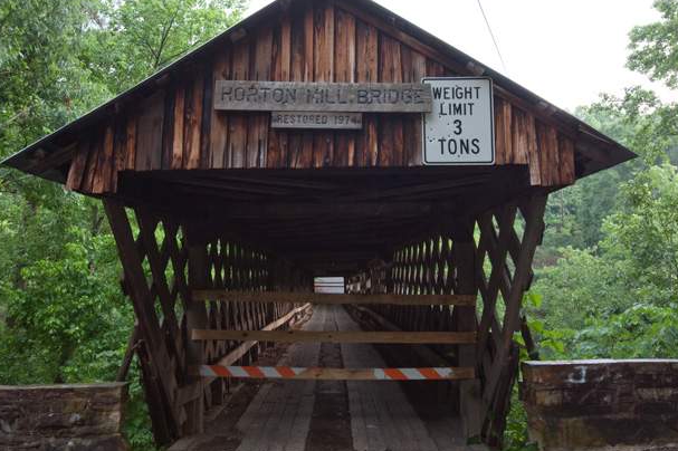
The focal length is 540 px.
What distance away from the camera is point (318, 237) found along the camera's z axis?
10.5m

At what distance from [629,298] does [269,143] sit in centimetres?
2016

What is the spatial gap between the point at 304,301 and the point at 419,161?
2353 mm

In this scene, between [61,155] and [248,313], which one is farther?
[248,313]

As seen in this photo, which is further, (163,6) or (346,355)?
(163,6)

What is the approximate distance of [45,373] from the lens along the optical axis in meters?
12.3

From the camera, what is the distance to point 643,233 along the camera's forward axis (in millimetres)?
18354

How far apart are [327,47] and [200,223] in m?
2.76

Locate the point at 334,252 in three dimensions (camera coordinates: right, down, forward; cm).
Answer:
(-11, 65, 1316)

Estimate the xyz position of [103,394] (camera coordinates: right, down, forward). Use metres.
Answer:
(-1.84, 1.32, 4.34)

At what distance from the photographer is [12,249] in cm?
1418

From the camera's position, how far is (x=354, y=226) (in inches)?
342

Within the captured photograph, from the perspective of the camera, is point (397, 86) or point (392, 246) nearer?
point (397, 86)

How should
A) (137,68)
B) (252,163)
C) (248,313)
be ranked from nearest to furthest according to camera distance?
(252,163) < (248,313) < (137,68)

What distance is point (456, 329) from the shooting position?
6770 mm

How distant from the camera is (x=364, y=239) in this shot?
11.0m

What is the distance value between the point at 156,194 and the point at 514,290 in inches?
132

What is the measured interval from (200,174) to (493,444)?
3.68 metres

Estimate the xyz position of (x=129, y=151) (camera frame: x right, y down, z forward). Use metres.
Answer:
(-1.60, -0.57, 4.12)

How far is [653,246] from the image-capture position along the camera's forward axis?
58.7 ft

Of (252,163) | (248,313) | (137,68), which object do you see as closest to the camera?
(252,163)

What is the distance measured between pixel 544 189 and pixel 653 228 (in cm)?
1698

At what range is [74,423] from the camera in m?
4.27
